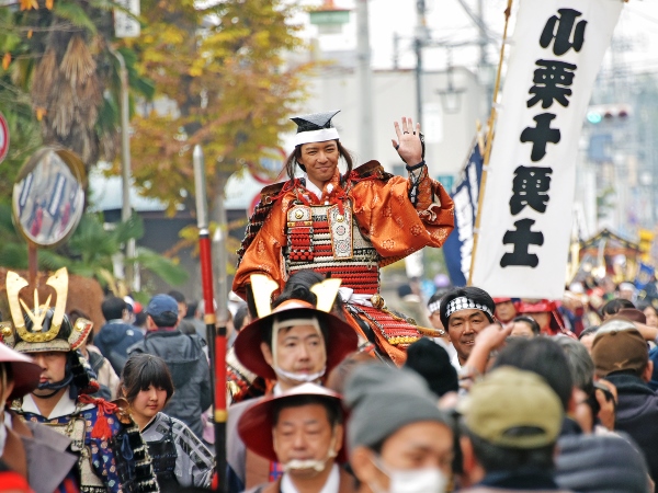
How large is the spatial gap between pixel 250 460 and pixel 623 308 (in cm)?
810

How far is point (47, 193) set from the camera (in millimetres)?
19187

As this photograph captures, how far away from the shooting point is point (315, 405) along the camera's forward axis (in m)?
9.05

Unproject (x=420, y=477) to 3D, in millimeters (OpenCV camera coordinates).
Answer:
(243, 612, 6707)

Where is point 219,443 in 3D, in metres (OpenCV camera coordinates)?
(-0.39, 0.70, 8.99)

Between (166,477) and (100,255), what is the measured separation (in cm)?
2082

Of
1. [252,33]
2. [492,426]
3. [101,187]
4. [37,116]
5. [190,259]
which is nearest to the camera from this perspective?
[492,426]

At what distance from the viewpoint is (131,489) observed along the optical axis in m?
11.7

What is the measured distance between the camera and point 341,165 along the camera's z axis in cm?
1585

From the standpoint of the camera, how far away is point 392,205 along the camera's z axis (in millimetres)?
14133

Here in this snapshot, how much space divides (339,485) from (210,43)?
37179mm

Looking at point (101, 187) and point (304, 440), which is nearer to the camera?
point (304, 440)

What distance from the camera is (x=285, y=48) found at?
4803 centimetres

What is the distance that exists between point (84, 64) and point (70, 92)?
47 cm

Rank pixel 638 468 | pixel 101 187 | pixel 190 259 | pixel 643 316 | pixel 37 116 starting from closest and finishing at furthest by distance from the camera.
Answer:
pixel 638 468 < pixel 643 316 < pixel 37 116 < pixel 190 259 < pixel 101 187

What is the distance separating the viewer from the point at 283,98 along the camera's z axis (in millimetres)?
46562

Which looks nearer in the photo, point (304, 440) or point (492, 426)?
point (492, 426)

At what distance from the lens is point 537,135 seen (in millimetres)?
18109

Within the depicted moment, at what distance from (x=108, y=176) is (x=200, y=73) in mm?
2790

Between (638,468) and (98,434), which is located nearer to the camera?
(638,468)

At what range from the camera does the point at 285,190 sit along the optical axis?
47.8 ft

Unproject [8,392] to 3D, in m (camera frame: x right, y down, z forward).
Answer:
(-1.20, 0.55, 9.44)

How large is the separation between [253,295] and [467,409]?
14.6ft
